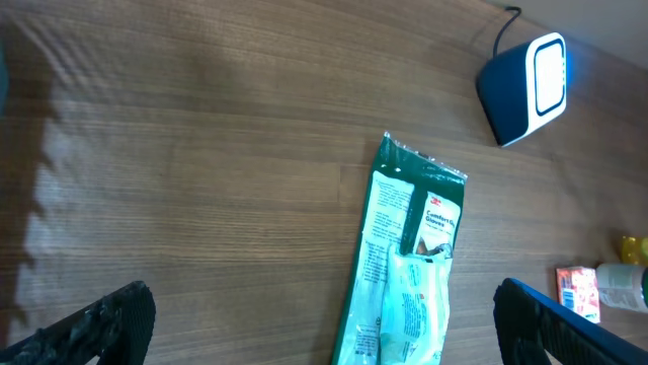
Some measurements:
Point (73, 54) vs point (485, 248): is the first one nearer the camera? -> yes
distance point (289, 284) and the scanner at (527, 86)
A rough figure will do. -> around 357 millimeters
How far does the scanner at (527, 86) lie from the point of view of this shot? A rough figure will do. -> around 391 millimeters
